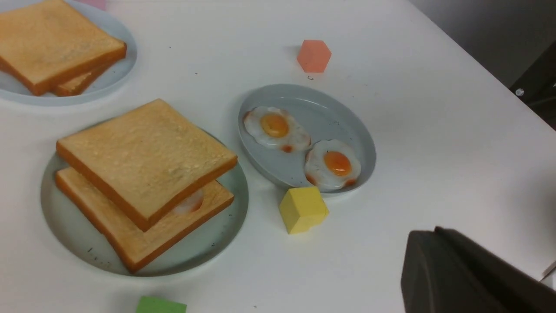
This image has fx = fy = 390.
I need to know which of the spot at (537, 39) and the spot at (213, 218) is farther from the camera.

spot at (537, 39)

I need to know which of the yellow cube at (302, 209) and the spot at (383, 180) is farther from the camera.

spot at (383, 180)

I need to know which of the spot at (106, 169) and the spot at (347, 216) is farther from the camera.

spot at (347, 216)

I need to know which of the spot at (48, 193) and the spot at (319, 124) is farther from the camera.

spot at (319, 124)

